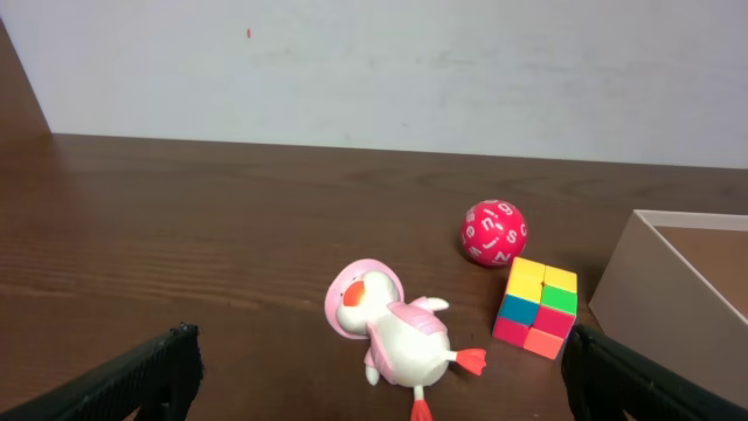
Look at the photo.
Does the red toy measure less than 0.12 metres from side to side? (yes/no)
yes
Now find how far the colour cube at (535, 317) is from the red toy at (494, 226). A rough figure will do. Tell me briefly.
Straight line: 0.09 metres.
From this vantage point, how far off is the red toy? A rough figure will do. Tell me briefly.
About 0.35 metres from the camera.
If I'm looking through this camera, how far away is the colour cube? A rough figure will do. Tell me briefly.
The colour cube sits about 0.28 metres away.
